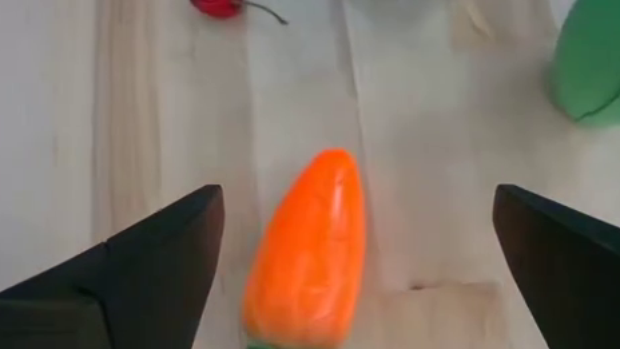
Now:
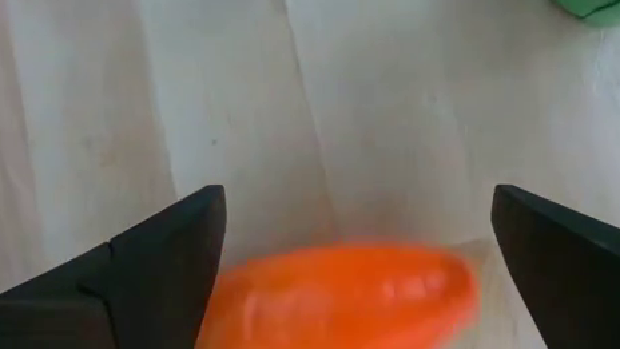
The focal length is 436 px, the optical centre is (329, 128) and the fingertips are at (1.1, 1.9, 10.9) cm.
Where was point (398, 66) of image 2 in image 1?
[435, 141]
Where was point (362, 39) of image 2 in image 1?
[410, 119]
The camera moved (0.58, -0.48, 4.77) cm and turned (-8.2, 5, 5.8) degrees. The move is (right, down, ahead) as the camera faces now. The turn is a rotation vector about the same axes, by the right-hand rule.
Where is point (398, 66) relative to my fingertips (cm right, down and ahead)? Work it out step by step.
Same point in image 1: (435, 141)
Lens distortion: small
Without the rotation = (435, 141) rotated by (8.2, -5, -5.8) degrees = (394, 70)
Disparity in x = 394 - 398 = -4 px, too small to triangulate
Depth by eye ≈ 13.1 cm
Right of the camera = (x - centre x) · depth / focal length = (398 - 329) · 13.1 / 436 = 2.1 cm
Down from the camera = (y - centre y) · depth / focal length = (66 - 128) · 13.1 / 436 = -1.9 cm
From the fingertips = (right, down, depth) - fingertips = (2.1, -1.9, 13.1) - (1.1, 1.9, 10.9) = (1.0, -3.8, 2.2) cm
Between the fingers? no
